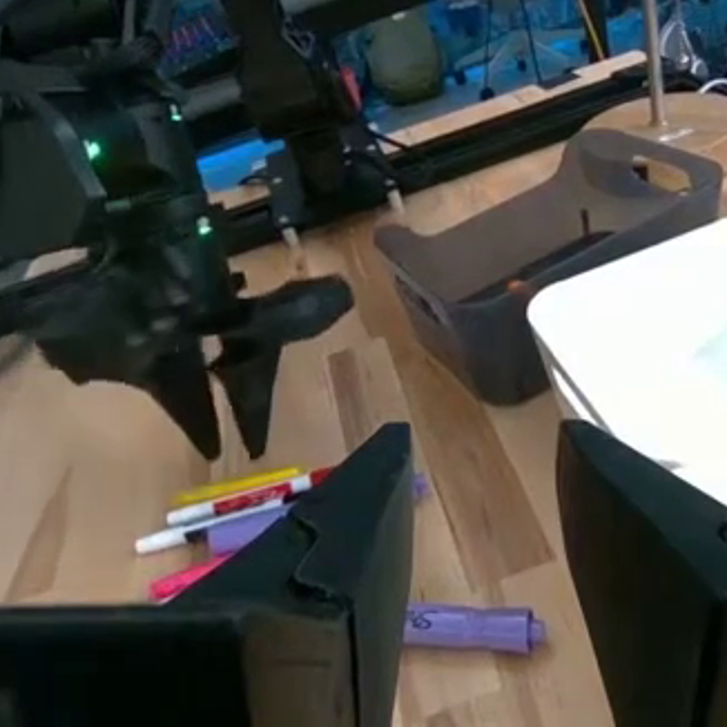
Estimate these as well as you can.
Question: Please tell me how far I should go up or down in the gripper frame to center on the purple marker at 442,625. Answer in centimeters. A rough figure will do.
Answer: 18 down

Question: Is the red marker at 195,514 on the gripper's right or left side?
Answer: left

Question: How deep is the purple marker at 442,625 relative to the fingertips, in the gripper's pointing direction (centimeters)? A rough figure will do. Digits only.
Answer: 15

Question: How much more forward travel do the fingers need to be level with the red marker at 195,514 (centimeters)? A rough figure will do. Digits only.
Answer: 26

